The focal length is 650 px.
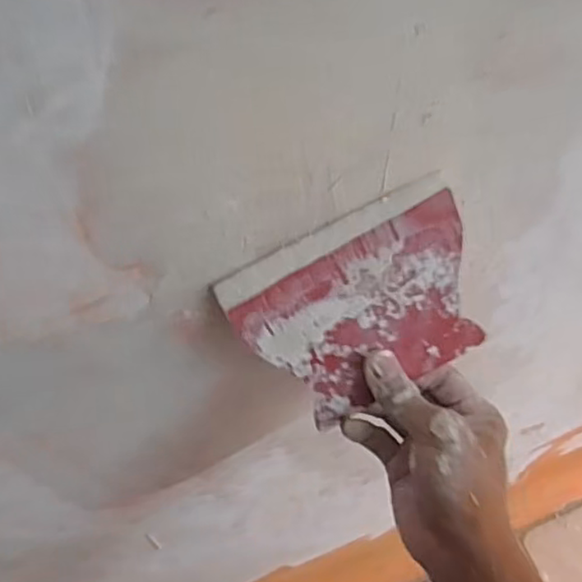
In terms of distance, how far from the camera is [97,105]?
0.225m

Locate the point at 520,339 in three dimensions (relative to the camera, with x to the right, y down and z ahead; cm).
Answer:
(18.6, 3.9, 50.7)

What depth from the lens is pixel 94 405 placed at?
36.6 centimetres

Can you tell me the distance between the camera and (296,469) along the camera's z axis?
533mm

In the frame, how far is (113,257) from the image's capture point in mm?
282

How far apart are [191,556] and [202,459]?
18.5cm

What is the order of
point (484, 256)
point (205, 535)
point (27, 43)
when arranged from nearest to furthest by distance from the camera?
1. point (27, 43)
2. point (484, 256)
3. point (205, 535)

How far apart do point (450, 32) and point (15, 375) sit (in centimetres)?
24.6

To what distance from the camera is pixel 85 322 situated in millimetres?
305

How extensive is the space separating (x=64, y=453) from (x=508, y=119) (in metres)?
0.312

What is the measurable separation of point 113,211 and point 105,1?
0.085 meters

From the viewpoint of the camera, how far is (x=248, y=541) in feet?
2.063

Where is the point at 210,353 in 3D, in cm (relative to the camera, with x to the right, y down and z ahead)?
(-4.3, 3.4, 35.9)

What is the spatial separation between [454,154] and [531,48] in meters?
0.058

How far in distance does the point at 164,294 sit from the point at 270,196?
2.77 inches

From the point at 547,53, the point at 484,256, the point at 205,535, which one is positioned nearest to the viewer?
the point at 547,53

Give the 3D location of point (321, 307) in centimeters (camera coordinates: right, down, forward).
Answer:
(1.6, 0.9, 32.9)

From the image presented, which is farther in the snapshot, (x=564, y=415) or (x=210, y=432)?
(x=564, y=415)

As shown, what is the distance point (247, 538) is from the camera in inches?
24.47

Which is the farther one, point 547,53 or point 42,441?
point 42,441

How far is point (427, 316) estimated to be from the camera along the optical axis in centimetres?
34.4

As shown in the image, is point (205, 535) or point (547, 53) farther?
point (205, 535)

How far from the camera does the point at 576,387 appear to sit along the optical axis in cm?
65.0
